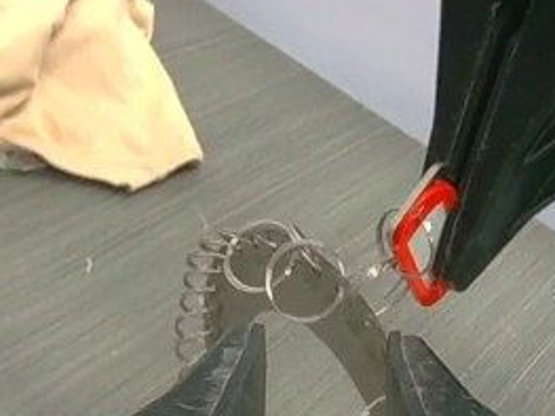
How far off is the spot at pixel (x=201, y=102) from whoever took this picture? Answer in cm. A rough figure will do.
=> 69 centimetres.
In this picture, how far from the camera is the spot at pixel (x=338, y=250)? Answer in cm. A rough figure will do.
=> 59 centimetres.
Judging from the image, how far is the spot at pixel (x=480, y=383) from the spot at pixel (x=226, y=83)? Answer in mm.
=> 348 millimetres.
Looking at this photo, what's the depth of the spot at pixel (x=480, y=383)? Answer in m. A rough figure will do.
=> 0.52 metres.
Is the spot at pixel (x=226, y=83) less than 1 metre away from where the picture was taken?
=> Yep.
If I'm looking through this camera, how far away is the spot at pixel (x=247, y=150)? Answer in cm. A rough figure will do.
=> 65 centimetres.
